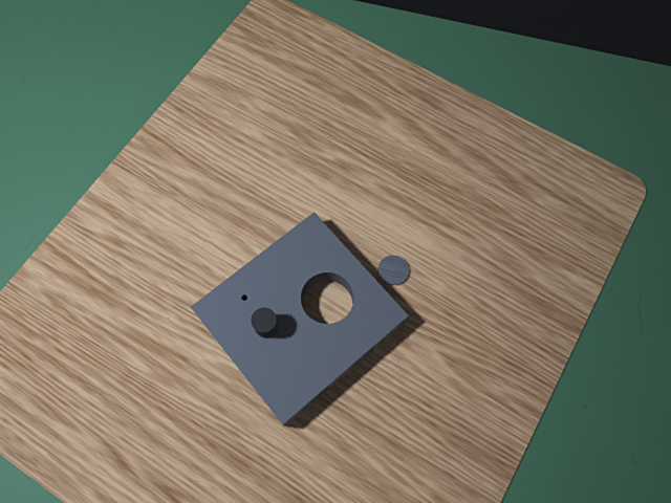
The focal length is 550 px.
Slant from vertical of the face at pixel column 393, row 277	90 degrees
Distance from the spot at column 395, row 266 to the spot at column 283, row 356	10.4 centimetres
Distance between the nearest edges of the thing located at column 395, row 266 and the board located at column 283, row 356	0.8 centimetres
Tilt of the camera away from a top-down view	20 degrees
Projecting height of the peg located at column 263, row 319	1.9 centimetres
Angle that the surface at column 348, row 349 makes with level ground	0 degrees
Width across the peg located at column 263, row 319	1.6 centimetres
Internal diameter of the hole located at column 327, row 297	3.6 centimetres
